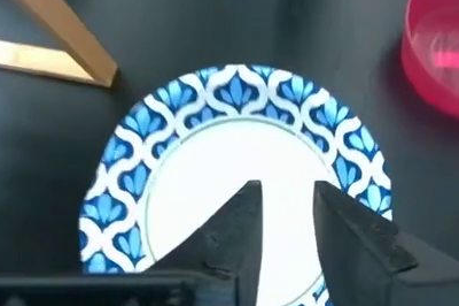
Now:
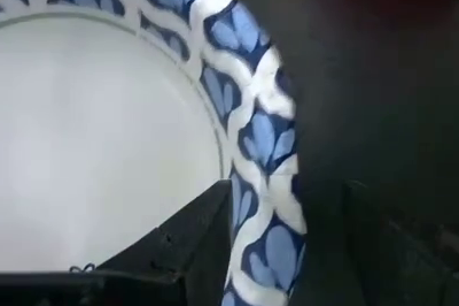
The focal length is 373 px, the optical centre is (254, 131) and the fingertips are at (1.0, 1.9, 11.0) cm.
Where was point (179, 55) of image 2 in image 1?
[320, 149]
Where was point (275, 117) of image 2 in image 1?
[381, 188]
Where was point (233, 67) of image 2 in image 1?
[358, 158]
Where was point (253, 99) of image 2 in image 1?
[369, 176]
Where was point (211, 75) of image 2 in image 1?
[341, 162]
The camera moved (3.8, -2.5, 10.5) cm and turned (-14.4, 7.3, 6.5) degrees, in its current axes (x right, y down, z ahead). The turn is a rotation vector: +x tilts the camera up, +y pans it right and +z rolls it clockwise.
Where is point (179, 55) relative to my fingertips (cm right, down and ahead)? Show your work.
Same point in image 1: (320, 149)
Lens distortion: small
With the camera's turn undone = (320, 149) rotated by (14.4, -7.3, -6.5) degrees = (269, 50)
Parallax in x = 269 - 179 = 90 px
Pixels from centre = 269 - 254 = 15 px
Depth = (focal length * move right - pixels from centre * move ahead) / parallax = (373 * 3.8 - 15 * 10.5) / 90 = (1417.4 - 157.5) / 90 = 1259.9 / 90 = 14.0 cm
Right of the camera = (x - centre x) * depth / focal length = (179 - 254) * 14.0 / 373 = -2.8 cm
Down from the camera = (y - centre y) * depth / focal length = (55 - 131) * 14.0 / 373 = -2.9 cm
From the fingertips = (right, down, depth) - fingertips = (-2.8, -2.9, 14.0) - (1.0, 1.9, 11.0) = (-3.8, -4.8, 3.0) cm
Would the fingertips close on that exact spot? no
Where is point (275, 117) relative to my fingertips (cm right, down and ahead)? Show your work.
Same point in image 1: (381, 188)
Lens distortion: small
With the camera's turn undone = (381, 188) rotated by (14.4, -7.3, -6.5) degrees = (330, 82)
Parallax in x = 330 - 275 = 55 px
Pixels from centre = 330 - 254 = 76 px
Depth = (focal length * move right - pixels from centre * move ahead) / parallax = (373 * 3.8 - 76 * 10.5) / 55 = (1417.4 - 798) / 55 = 619.4 / 55 = 11.3 cm
Right of the camera = (x - centre x) * depth / focal length = (275 - 254) * 11.3 / 373 = 0.6 cm
Down from the camera = (y - centre y) * depth / focal length = (117 - 131) * 11.3 / 373 = -0.4 cm
From the fingertips = (right, down, depth) - fingertips = (0.6, -0.4, 11.3) - (1.0, 1.9, 11.0) = (-0.4, -2.3, 0.3) cm
Would the fingertips close on that exact spot? no
